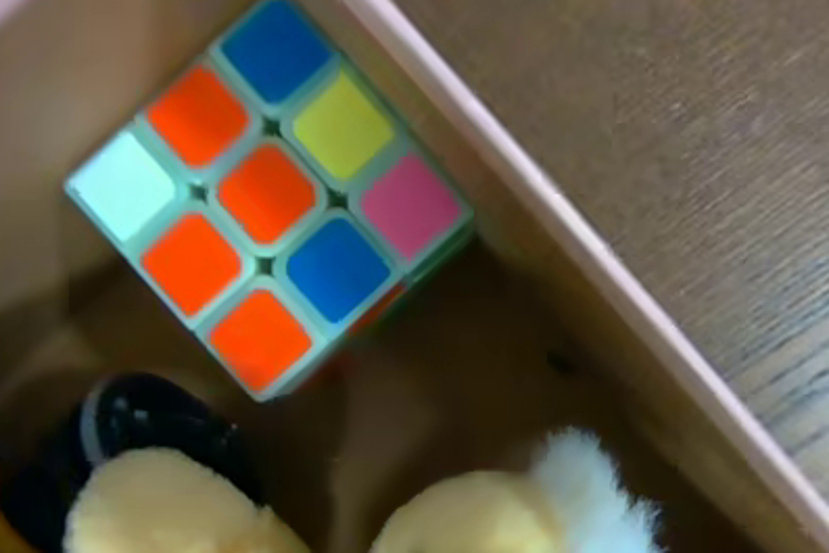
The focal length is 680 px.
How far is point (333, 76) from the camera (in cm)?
12.5
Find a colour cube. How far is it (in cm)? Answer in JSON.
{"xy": [268, 195], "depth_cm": 12.7}
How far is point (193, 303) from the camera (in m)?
0.128
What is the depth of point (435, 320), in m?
0.185
